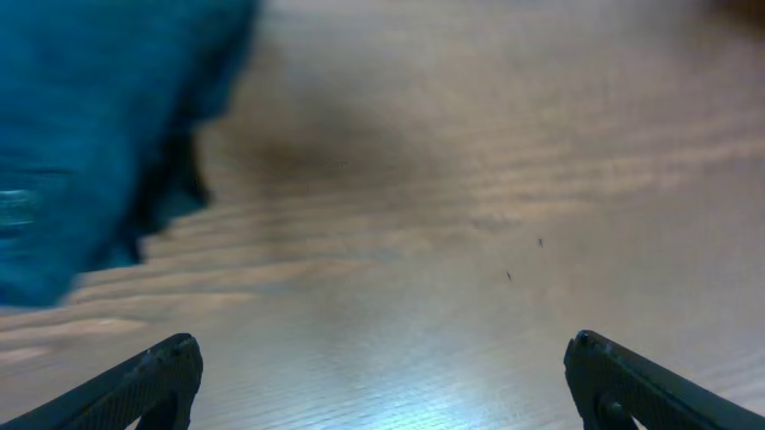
Input: does the gripper need to shift left to line up with the dark navy denim garment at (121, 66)
Yes or no?
Output: Yes.
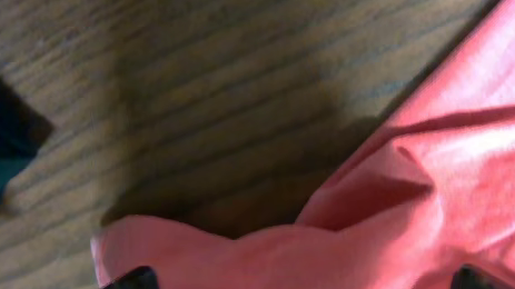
Input: does the gripper need to shift left to line up with the red cloth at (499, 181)
Yes or no?
Output: No.
